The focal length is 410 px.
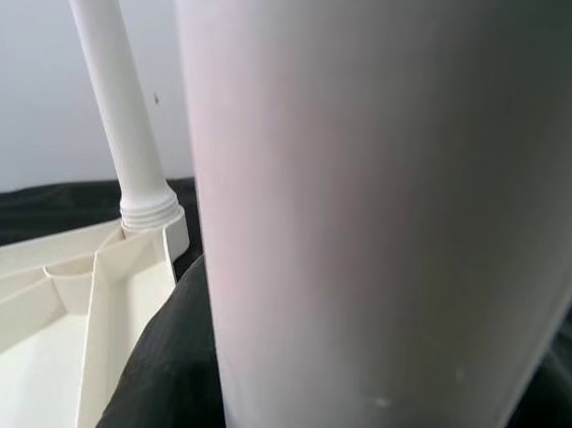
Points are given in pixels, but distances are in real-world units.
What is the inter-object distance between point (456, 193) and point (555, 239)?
0.03 meters

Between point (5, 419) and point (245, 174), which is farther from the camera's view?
point (5, 419)

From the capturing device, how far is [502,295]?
0.05 metres

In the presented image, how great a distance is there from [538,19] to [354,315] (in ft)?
0.12

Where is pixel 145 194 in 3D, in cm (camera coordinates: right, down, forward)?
(-11.7, -1.7, 34.5)

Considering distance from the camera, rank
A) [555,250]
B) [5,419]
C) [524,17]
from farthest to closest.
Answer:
[5,419], [555,250], [524,17]

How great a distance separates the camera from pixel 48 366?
0.840ft

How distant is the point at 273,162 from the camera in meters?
0.05

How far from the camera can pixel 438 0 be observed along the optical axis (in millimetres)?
37

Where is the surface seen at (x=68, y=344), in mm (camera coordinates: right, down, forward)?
(-145, 87, 275)

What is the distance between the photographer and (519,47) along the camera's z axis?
0.126ft

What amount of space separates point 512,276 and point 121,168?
0.34 metres

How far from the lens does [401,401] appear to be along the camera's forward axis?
5.6cm

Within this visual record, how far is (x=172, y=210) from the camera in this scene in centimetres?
35.6

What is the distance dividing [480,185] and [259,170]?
24mm

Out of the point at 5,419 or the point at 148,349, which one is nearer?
the point at 148,349

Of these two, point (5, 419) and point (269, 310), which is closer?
point (269, 310)

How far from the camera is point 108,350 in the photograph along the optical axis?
0.26 meters

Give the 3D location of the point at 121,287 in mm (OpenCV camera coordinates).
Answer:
(-126, 56, 316)

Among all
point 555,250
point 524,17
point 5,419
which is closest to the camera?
point 524,17

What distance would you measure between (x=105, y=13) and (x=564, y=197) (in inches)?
12.83

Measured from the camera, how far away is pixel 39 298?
1.019 ft

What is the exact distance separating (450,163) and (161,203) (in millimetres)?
330
